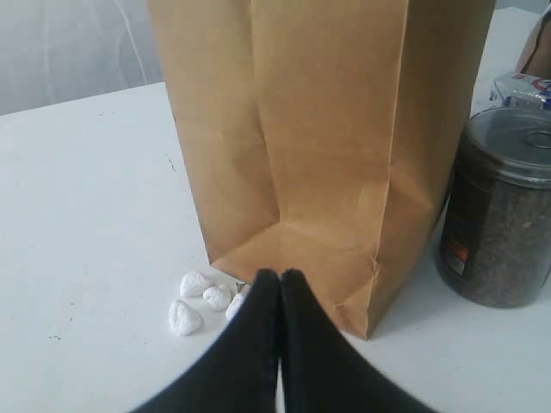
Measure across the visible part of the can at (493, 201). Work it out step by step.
Real size ≈ 13.5 cm
Edge pixels: (493, 107), (493, 306)
Size in pixels = 306 - 107 = 199 px
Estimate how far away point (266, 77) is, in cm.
19.0
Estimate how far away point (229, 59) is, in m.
0.195
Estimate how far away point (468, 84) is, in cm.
21.0
